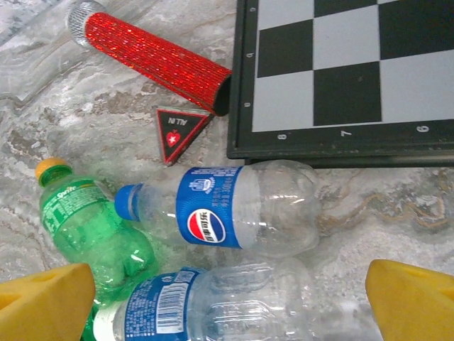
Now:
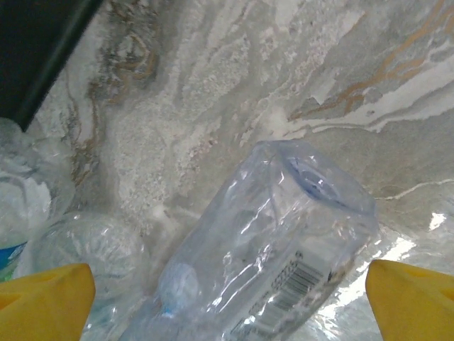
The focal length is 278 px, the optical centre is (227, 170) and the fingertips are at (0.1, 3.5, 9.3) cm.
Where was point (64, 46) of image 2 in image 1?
[376, 163]
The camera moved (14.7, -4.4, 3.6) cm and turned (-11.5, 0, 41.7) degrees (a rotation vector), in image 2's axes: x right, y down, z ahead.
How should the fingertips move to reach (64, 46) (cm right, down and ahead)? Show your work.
Same point in image 1: (376, 163)
Lens distortion: small
Corrected for the turn = (376, 163) rotated by (11.5, 0, -41.7) degrees = (320, 6)
Disparity in x = 320 - 64 = 256 px
Pixels from centre = 320 - 227 = 93 px
Depth = (focal length * move right - pixels from centre * move ahead) / disparity = (278 * 14.7 - 93 * 3.6) / 256 = (4086.6 - 334.8) / 256 = 3751.8 / 256 = 14.7 cm
Right of the camera ≈ -8.7 cm
Down from the camera ≈ -6.7 cm
Offset = (right, down, depth) - fingertips = (-8.7, -6.7, 14.7) - (0.1, 3.5, 9.3) = (-8.8, -10.2, 5.4) cm
Is that point where the fingertips would close? no
